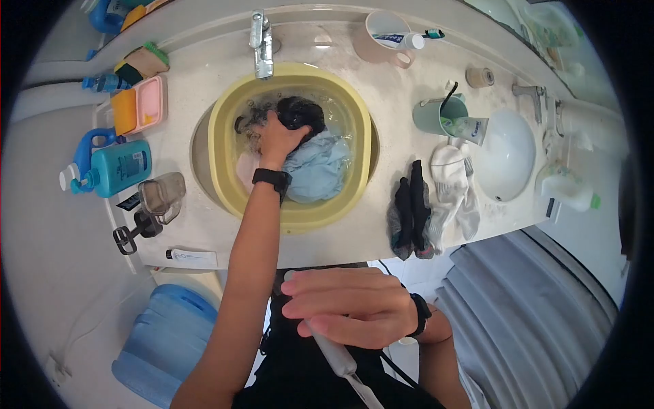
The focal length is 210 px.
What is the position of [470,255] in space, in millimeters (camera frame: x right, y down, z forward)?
(1176, 360, 1245)

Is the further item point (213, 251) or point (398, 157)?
point (213, 251)

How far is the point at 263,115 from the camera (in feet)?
1.375

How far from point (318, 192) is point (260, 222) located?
18.2 centimetres

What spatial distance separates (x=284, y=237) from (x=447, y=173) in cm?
40.6

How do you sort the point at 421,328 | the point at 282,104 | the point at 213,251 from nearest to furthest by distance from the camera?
the point at 421,328
the point at 282,104
the point at 213,251

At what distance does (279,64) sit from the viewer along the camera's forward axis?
340mm

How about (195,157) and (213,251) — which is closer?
(195,157)

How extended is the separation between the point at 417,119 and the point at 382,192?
0.186 m

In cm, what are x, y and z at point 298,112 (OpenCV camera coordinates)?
(-3.8, -20.6, 41.8)

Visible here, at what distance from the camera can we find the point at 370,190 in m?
0.457

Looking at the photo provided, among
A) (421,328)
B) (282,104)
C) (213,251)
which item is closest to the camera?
(421,328)

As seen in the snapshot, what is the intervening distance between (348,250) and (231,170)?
344 millimetres

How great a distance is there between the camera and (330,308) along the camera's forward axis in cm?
13.2

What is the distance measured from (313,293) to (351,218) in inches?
13.63

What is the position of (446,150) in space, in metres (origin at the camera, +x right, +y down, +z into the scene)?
(0.300, -0.131, 0.404)

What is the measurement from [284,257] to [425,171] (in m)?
0.402

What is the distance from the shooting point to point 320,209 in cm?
48.8

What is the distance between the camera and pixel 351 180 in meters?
0.475

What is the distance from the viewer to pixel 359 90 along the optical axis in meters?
0.372

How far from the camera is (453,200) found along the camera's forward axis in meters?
0.412

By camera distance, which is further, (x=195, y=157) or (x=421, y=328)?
(x=195, y=157)

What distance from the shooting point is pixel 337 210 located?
18.38 inches
